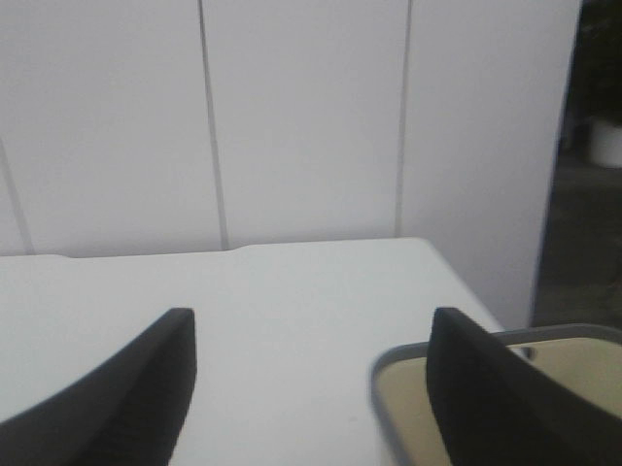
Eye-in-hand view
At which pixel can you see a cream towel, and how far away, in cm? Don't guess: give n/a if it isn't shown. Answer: n/a
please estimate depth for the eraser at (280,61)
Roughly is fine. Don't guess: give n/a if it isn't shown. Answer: n/a
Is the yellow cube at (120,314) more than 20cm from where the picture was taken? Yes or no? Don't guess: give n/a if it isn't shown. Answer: n/a
